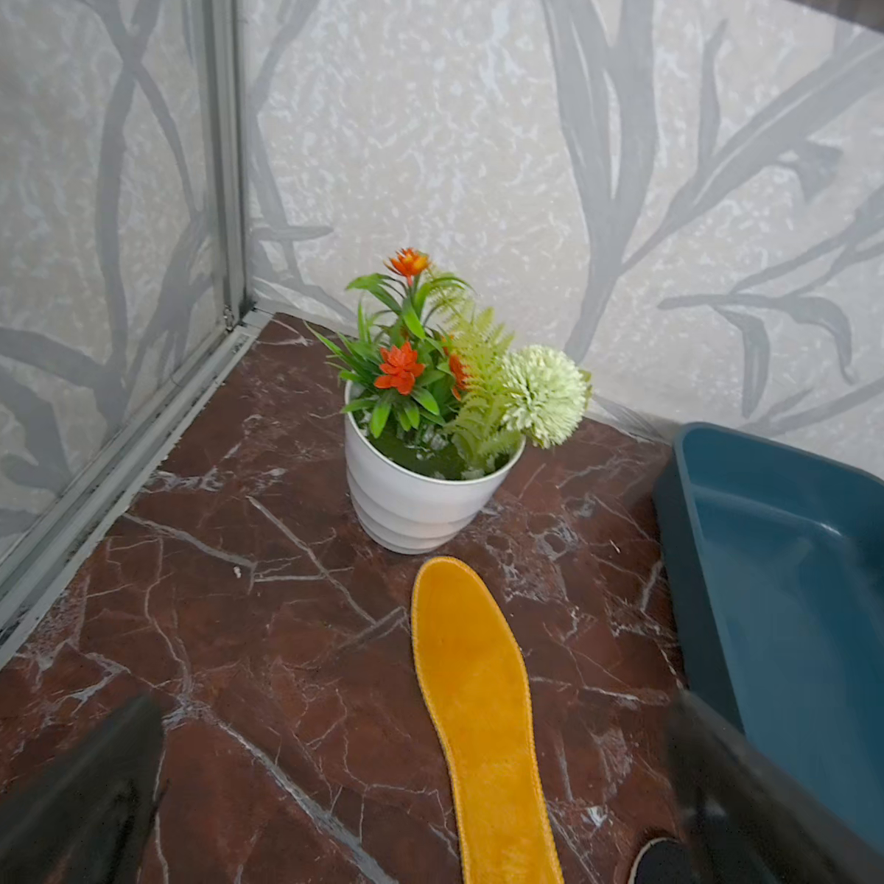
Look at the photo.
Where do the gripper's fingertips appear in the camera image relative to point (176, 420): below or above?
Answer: below
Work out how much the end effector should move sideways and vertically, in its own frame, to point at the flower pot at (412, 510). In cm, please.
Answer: left: 0.3cm, down: 9.9cm
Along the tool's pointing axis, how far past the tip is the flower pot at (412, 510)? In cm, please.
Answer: 20.9cm
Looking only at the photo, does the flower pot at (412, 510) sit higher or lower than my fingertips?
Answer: higher
